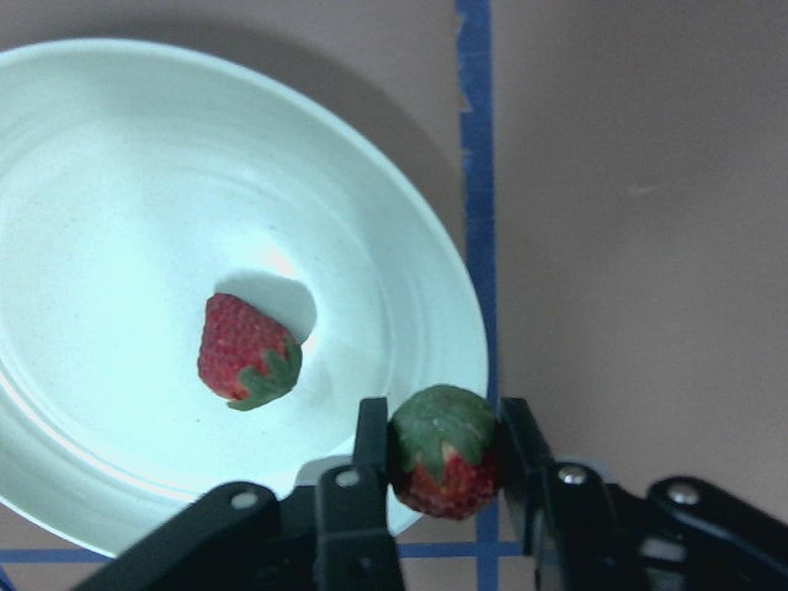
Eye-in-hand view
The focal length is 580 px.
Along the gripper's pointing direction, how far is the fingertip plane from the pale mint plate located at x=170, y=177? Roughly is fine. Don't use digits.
Three centimetres.
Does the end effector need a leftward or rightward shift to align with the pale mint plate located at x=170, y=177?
Left.
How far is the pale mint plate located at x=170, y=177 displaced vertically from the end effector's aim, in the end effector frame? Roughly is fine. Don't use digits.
Seven centimetres up.
